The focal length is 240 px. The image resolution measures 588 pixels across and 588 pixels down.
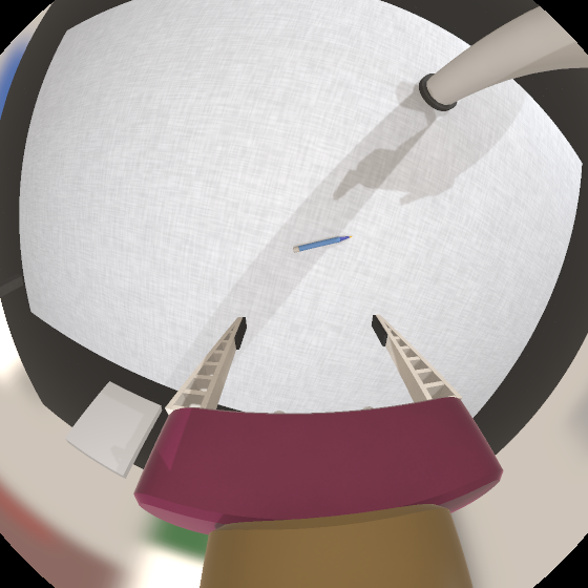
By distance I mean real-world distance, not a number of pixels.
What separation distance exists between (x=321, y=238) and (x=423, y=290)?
26.0 centimetres

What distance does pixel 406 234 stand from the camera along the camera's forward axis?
0.433m

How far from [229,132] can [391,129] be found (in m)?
0.314

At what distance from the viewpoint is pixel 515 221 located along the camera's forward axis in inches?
15.49

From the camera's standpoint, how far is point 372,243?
0.444m

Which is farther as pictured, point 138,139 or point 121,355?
point 121,355

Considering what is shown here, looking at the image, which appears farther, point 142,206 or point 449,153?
point 142,206

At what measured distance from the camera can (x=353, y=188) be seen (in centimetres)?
40.6

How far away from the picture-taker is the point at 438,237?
1.413 ft

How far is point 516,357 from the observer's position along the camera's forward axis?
0.554m

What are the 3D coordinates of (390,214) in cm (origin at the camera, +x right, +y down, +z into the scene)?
(18.9, -15.6, 42.1)

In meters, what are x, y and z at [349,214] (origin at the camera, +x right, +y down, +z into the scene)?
(0.105, -0.152, 0.426)

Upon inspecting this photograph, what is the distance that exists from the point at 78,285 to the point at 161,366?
37.2cm

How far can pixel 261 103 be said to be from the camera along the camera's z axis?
0.345 m

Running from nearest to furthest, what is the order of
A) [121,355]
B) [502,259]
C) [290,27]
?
1. [290,27]
2. [502,259]
3. [121,355]

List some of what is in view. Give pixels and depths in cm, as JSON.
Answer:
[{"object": "marker", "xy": [319, 244], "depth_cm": 43.9}]

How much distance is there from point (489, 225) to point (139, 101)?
0.868 m

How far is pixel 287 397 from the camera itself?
0.609 metres
